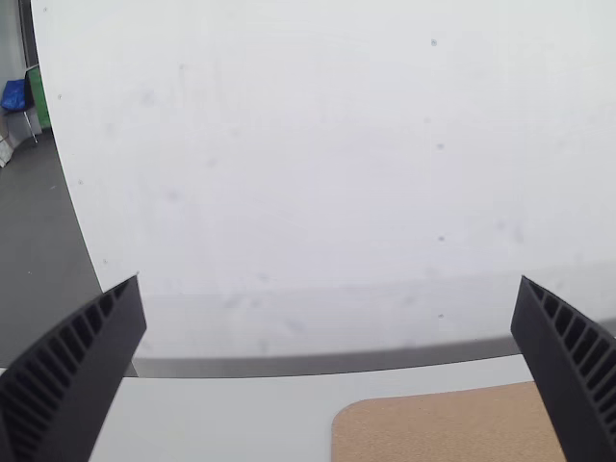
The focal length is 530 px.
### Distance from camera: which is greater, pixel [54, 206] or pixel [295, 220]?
pixel [54, 206]

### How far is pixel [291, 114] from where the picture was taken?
701 millimetres

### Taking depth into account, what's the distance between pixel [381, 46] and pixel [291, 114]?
154 millimetres

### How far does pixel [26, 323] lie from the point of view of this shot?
1885 millimetres

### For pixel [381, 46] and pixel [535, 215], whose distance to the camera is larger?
pixel [535, 215]

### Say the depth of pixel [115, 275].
853 millimetres

